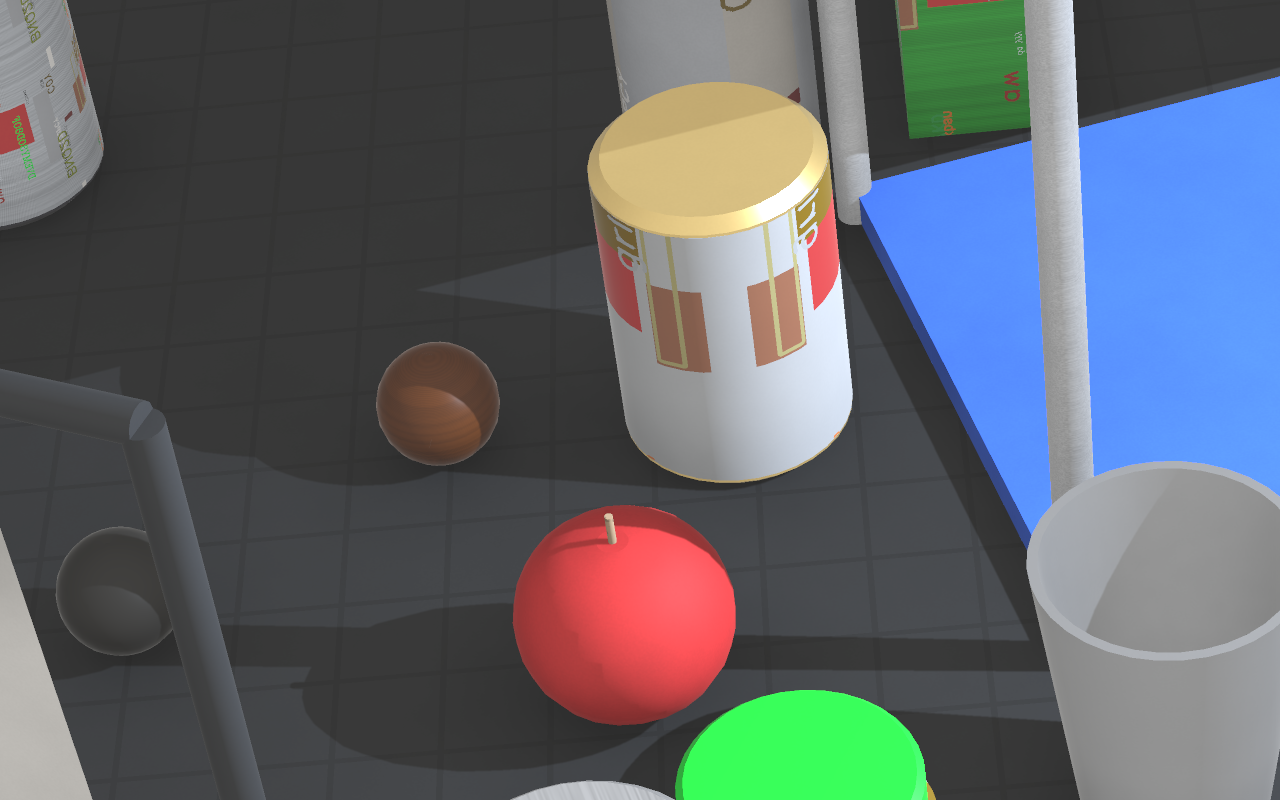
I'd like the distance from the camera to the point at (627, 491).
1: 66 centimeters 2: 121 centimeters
2
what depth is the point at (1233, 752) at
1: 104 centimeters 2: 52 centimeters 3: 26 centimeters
1
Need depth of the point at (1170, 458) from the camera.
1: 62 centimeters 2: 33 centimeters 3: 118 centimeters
3
